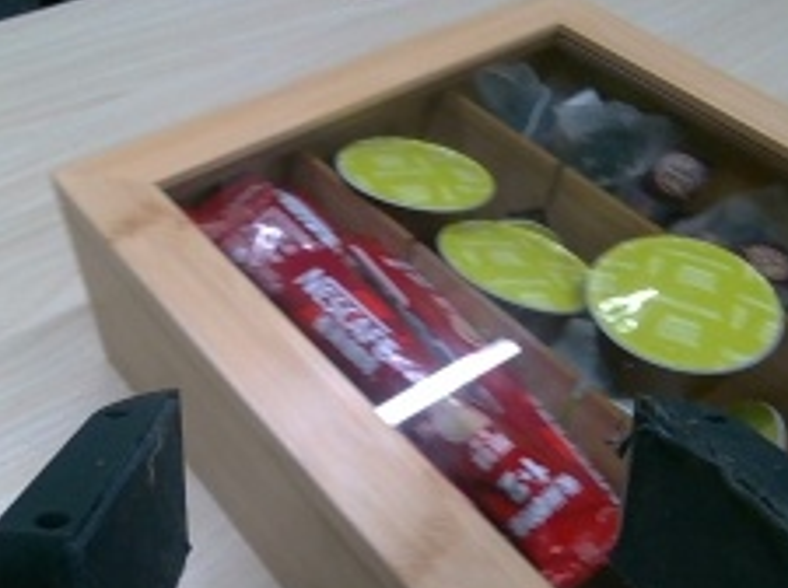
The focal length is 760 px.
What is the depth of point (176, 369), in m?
0.220
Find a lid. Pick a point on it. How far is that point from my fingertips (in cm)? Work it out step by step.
Where the fingertips would meet: at (408, 460), depth ≈ 11.4 cm
Lid: at (681, 302), depth ≈ 21.5 cm
Ahead = object depth - fingertip depth = 21.5 - 11.4 = 10.1 cm
Right of the fingertips ≈ 8.6 cm
Down from the fingertips ≈ -3.8 cm
Distance = √(ahead² + right² + down²) = √(10.1² + 8.6² + (-3.8)²) = 13.8 cm
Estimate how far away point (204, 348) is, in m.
0.191
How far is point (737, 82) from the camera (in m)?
0.279
